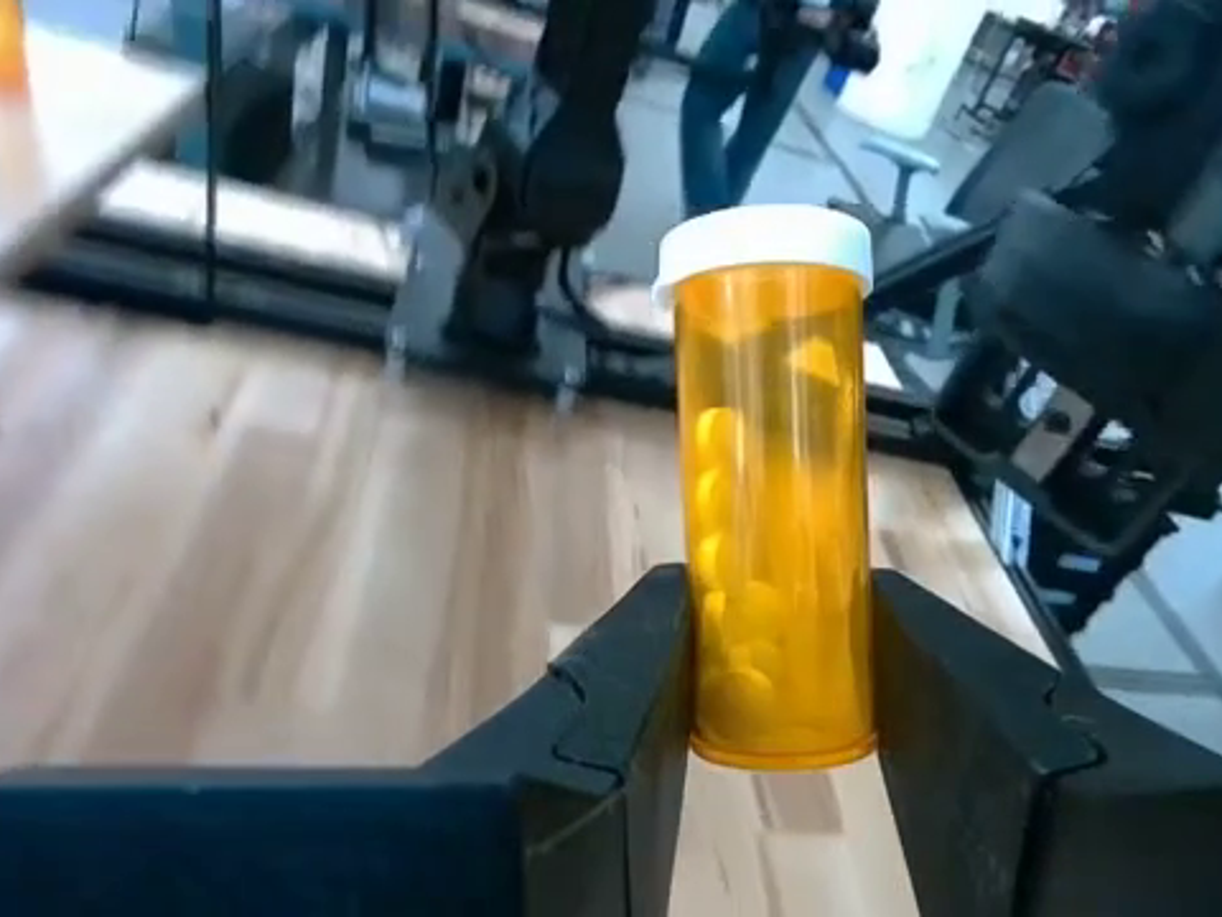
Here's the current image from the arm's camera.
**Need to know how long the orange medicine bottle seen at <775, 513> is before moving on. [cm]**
6.4 cm

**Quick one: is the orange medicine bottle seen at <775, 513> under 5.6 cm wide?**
yep

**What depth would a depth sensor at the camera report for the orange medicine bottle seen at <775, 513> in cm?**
9.5 cm

